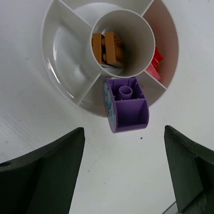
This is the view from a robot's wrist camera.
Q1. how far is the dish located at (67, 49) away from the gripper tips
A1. Looks like 16.7 centimetres.

